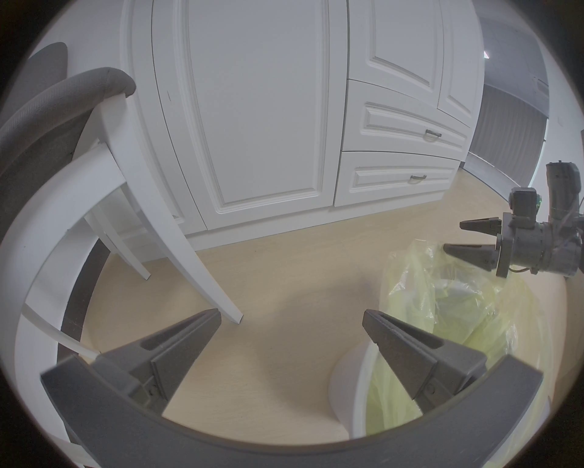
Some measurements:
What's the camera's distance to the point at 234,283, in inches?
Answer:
16.0 in
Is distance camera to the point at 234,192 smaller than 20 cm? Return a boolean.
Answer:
False
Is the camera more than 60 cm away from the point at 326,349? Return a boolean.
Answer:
False
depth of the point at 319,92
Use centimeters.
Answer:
27.1 cm
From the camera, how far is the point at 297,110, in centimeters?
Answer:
29.2 cm
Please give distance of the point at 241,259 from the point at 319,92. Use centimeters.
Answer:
48.3 cm
